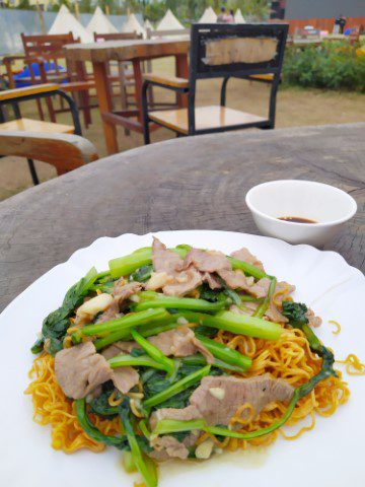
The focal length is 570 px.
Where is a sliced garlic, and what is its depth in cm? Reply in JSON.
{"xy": [94, 305], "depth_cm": 35.3}
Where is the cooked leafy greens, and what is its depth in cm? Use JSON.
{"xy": [63, 315], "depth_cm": 36.7}
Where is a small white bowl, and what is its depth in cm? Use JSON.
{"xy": [300, 207], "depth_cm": 48.9}
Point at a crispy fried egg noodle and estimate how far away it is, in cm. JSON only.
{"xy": [266, 361], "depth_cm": 35.7}
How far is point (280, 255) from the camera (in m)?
0.423
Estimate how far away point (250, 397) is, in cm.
32.8
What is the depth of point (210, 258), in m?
0.376
